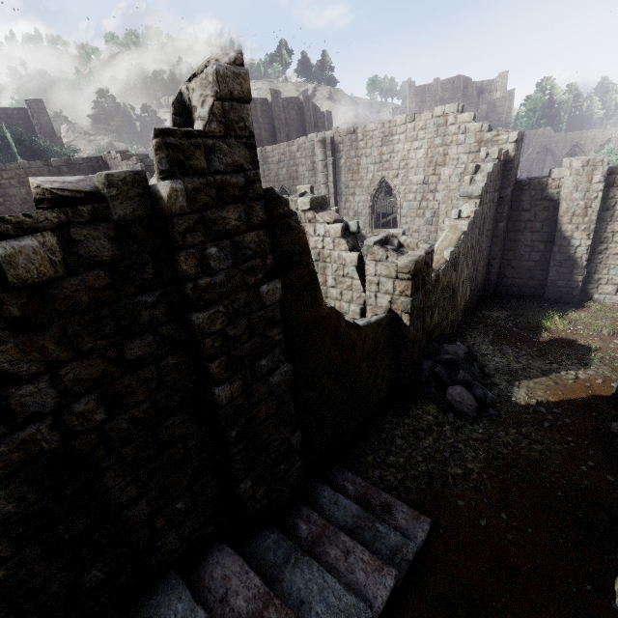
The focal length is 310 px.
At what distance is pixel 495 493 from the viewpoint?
6449 millimetres

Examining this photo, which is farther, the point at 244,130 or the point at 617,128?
the point at 617,128

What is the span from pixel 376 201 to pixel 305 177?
5572mm

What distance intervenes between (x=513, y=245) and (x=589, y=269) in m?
3.33

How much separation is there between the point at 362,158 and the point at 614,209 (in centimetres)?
1188

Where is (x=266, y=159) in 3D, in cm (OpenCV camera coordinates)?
(-319, -1107, 2294)

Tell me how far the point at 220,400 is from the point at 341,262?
6349 millimetres

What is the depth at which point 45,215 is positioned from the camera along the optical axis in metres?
2.69

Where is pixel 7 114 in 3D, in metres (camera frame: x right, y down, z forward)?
(-35.10, -22.63, 35.94)

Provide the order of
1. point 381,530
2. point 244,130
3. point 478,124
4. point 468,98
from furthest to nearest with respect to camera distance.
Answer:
point 468,98 > point 478,124 > point 381,530 > point 244,130

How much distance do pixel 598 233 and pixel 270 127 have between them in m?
25.0

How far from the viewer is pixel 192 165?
328 centimetres

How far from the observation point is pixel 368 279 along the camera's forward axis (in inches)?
337

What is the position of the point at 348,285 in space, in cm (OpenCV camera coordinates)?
(121, -73, 959)

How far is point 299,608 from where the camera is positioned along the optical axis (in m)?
4.27

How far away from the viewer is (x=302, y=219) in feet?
32.3

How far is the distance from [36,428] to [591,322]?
1721cm

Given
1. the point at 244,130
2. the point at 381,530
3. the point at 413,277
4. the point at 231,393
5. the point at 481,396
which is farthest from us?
the point at 481,396

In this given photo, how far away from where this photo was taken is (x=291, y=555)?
16.1ft

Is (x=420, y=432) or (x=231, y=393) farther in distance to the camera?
(x=420, y=432)

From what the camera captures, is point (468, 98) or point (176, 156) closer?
point (176, 156)

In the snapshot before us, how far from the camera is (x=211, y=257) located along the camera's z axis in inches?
144

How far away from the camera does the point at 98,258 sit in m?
3.06
